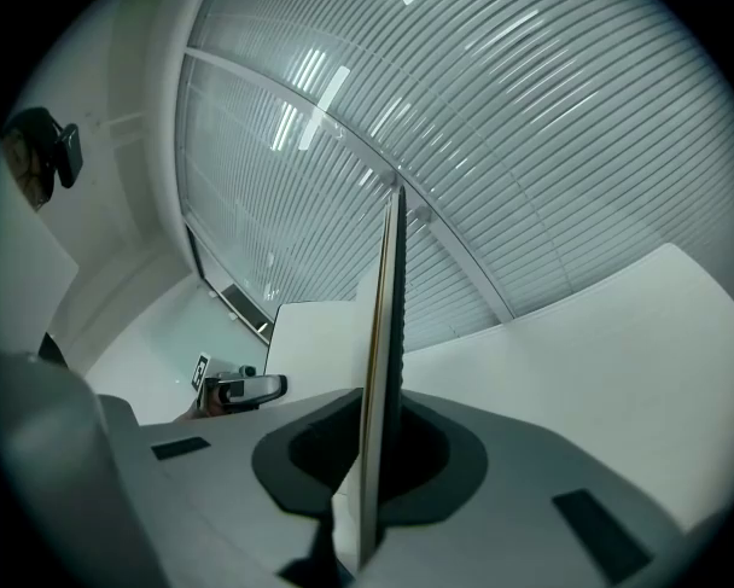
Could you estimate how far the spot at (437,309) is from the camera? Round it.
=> 0.52 m
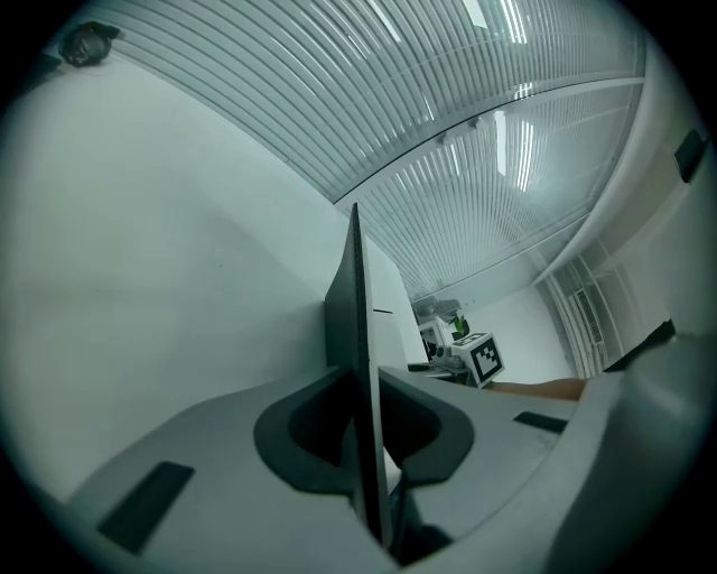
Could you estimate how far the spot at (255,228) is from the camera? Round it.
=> 0.20 m
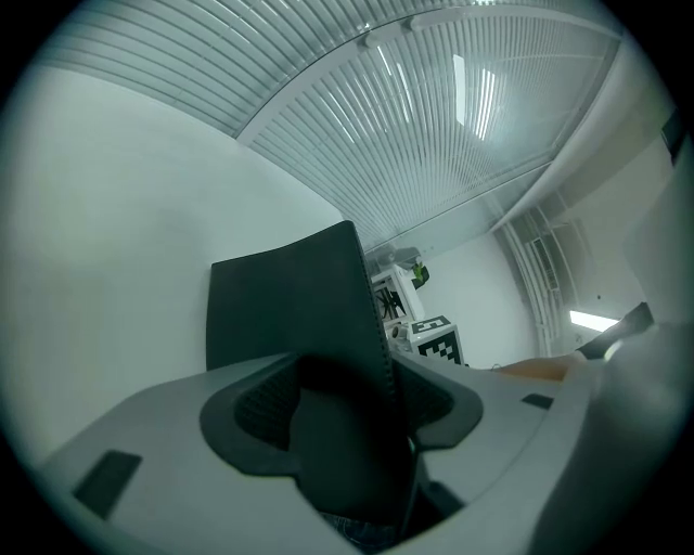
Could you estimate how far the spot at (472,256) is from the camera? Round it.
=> 3.01 m
